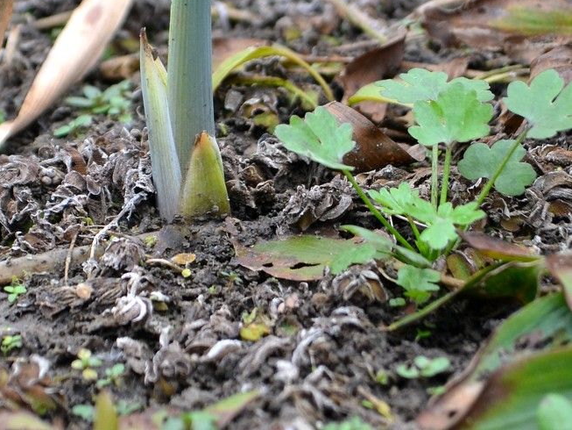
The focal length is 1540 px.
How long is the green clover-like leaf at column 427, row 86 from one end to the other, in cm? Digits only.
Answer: 3.7
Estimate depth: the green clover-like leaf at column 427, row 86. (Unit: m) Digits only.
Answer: 0.506
